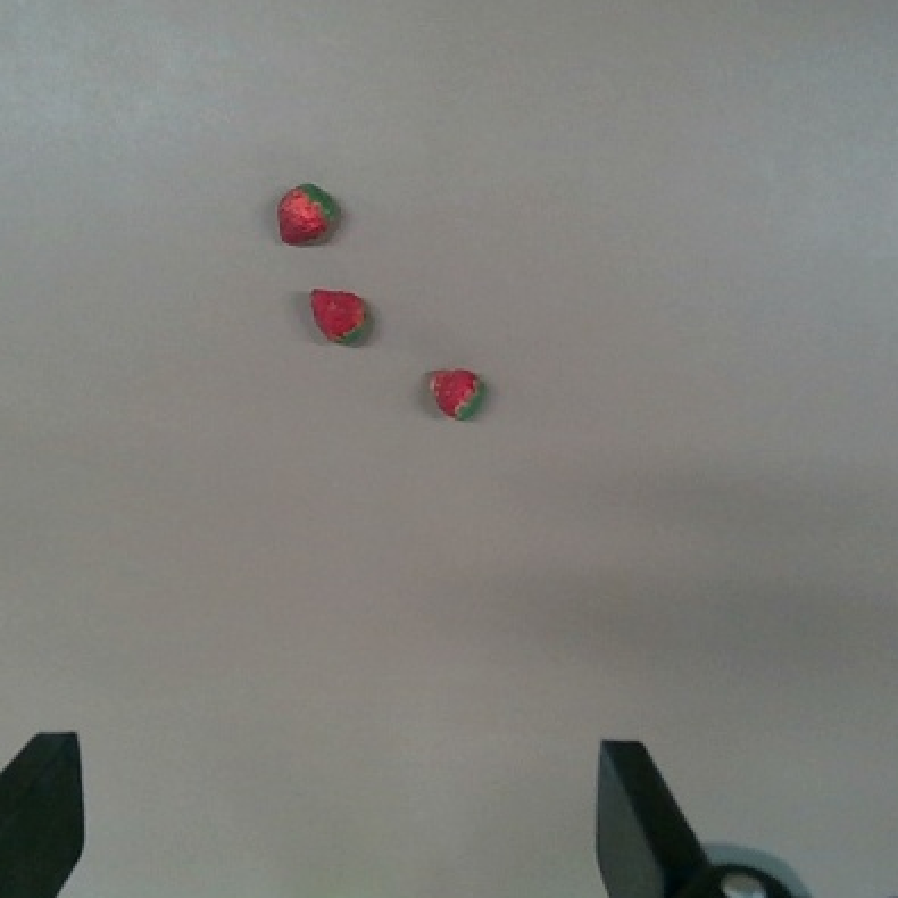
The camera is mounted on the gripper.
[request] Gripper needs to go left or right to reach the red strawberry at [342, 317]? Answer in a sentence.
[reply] The red strawberry at [342, 317] lies to the gripper's left.
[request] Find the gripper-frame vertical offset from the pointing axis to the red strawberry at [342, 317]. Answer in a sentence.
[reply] The up/down offset of the red strawberry at [342, 317] from the tool axis, in the gripper's own frame, is 88 mm up.
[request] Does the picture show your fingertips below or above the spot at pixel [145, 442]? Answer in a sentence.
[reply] In the picture, the fingertips are below the spot at pixel [145, 442].
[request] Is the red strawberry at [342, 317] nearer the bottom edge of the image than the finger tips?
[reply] No.
